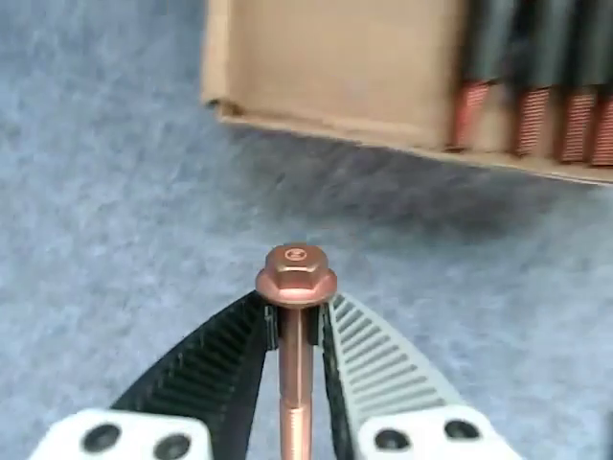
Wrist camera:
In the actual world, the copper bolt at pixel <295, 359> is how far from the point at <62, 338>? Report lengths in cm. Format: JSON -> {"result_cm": 12.0}
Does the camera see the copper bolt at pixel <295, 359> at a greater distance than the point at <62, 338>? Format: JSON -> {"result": false}
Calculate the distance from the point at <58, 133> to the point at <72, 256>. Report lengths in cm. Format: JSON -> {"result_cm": 5.1}
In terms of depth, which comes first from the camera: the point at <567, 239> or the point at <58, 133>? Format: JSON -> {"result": "point at <58, 133>"}
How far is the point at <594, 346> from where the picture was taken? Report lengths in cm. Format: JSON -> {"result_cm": 22.8}
